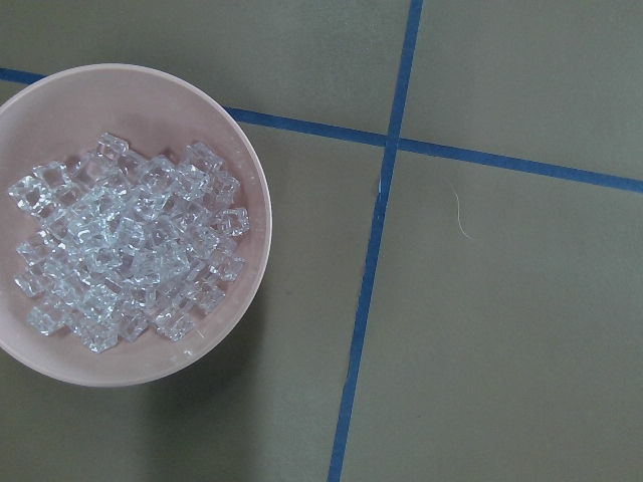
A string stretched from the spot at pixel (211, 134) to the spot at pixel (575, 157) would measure 300 millimeters.
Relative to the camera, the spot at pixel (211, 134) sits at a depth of 332 millimeters.
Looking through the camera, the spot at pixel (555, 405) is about 386 millimeters away.
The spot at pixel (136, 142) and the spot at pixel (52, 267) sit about 111 millimeters from each other.
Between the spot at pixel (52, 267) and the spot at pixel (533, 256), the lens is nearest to the spot at pixel (52, 267).
